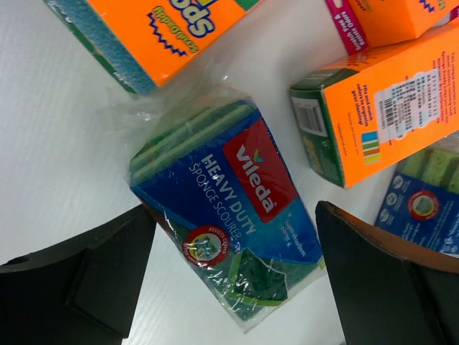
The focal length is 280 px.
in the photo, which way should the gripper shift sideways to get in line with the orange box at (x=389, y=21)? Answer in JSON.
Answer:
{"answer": "right"}
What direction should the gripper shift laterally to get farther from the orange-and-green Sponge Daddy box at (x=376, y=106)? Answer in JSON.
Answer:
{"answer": "left"}
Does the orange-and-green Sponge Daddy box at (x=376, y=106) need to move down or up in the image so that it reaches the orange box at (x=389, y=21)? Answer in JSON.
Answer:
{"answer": "up"}
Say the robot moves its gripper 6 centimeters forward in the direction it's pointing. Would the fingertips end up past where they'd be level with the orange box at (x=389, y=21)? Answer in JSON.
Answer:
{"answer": false}
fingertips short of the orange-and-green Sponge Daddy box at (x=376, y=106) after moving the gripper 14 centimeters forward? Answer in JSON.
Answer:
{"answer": false}
